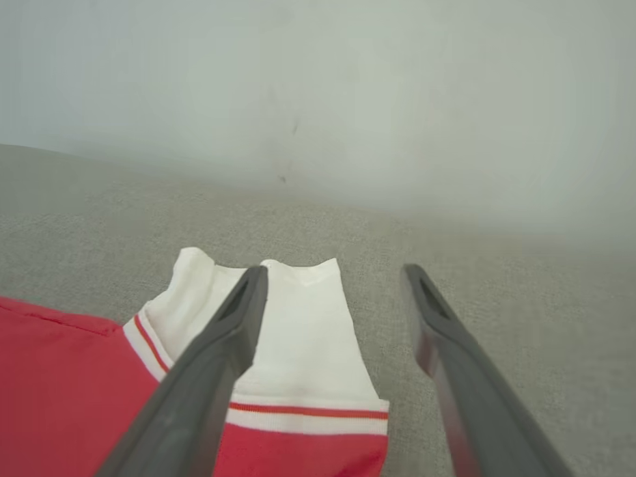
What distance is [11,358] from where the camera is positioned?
0.211 m

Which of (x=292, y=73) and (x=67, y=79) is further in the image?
(x=67, y=79)

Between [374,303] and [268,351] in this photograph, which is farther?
[374,303]

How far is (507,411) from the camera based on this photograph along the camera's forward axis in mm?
59

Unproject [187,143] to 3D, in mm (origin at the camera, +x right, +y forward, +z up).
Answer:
(-202, 539, 148)

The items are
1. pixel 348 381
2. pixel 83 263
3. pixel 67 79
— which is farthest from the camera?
pixel 67 79

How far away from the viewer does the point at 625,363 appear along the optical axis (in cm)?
20.3

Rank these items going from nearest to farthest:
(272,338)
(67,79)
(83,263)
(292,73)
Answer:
(272,338), (83,263), (292,73), (67,79)

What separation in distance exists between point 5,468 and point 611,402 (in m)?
0.336

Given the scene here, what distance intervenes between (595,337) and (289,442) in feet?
0.716

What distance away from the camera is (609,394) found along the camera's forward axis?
18.8 cm

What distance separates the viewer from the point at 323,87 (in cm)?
40.6

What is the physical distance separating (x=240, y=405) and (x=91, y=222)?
0.236m

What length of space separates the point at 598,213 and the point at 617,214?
2.1 centimetres

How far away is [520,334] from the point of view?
22.0 cm

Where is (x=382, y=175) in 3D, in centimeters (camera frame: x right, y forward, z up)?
(8.9, 45.7, 8.6)

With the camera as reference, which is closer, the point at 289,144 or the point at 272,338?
the point at 272,338

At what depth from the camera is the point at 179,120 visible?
51.6 cm

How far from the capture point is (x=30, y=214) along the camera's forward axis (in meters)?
0.327

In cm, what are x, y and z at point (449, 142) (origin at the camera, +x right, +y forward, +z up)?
(15.8, 39.3, 11.6)

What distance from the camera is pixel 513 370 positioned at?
0.201m

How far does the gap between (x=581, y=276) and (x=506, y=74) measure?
0.212 metres

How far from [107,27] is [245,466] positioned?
542 mm
